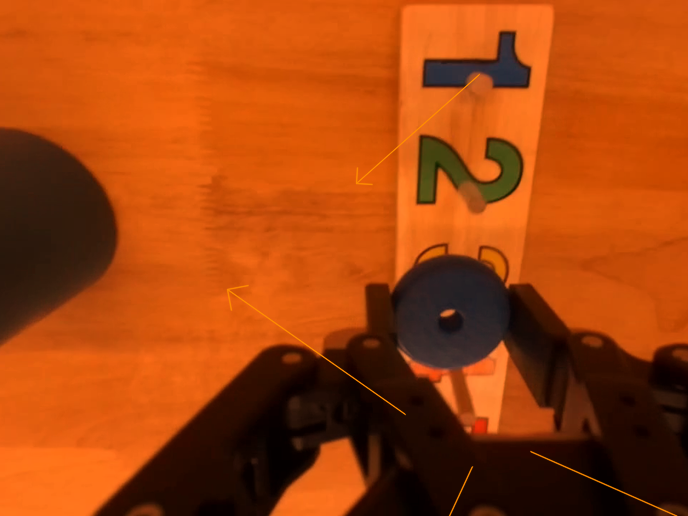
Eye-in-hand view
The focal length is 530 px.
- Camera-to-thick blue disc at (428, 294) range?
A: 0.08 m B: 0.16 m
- B: 0.16 m
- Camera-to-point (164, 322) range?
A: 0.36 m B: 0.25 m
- B: 0.25 m
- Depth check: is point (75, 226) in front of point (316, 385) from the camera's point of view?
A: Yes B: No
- B: No
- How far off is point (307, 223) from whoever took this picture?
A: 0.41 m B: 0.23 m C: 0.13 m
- B: 0.23 m
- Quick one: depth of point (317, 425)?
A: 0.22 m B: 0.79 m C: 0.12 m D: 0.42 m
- C: 0.12 m
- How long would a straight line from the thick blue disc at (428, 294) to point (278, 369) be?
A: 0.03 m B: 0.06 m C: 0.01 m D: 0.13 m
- B: 0.06 m
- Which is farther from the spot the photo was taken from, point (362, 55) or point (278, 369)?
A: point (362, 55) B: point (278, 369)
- A: point (362, 55)
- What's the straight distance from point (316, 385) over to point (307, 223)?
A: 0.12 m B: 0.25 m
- A: 0.12 m
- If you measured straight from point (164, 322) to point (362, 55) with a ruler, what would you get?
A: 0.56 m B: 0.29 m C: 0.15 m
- C: 0.15 m
